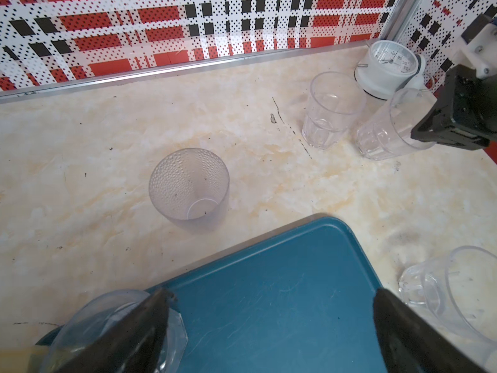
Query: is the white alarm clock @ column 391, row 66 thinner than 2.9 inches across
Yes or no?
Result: no
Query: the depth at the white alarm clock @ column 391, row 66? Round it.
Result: It's 17 inches away.
